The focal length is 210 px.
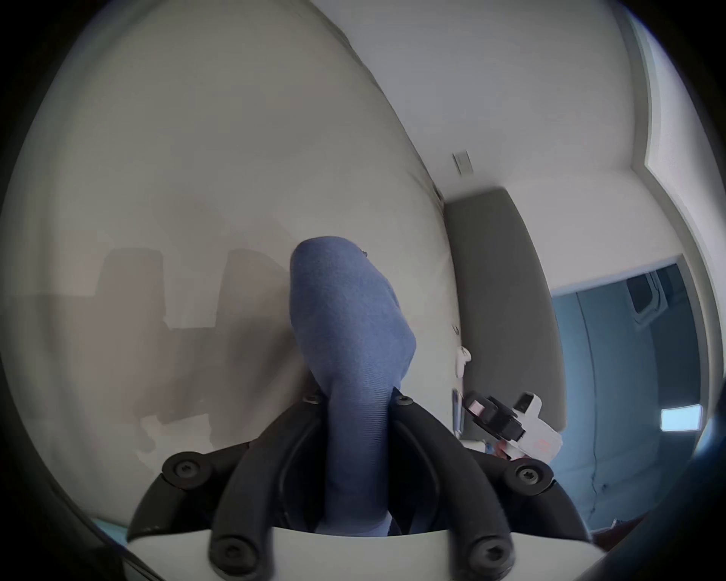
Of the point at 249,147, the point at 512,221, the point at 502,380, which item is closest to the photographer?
the point at 249,147

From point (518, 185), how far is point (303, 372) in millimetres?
1778

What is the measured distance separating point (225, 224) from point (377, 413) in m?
0.172

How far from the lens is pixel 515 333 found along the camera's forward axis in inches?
33.04

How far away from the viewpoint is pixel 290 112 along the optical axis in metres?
0.227

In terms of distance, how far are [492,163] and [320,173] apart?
1423 millimetres

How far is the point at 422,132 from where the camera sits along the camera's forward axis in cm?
103.3

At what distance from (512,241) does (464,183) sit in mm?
573

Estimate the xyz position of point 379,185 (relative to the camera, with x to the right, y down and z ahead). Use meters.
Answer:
(0.037, -0.242, 0.452)

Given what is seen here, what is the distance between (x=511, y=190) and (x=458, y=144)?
54.2 cm

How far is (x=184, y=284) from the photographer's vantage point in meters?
0.114

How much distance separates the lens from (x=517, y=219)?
105.4 centimetres

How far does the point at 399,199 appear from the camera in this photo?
552mm

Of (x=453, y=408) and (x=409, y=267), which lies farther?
(x=453, y=408)

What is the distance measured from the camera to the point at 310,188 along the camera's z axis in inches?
9.70

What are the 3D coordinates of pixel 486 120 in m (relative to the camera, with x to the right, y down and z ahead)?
(0.723, -1.005, 0.855)

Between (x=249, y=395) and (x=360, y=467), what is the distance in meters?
0.112

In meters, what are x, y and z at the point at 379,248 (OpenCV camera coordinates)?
(0.030, -0.079, 0.385)

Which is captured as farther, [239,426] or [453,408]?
[453,408]

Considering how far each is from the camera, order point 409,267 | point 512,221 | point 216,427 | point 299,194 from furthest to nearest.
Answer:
1. point 512,221
2. point 409,267
3. point 299,194
4. point 216,427

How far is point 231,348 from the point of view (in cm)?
13.7

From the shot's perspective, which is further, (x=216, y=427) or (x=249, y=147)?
(x=249, y=147)

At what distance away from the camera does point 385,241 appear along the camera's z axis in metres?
0.411
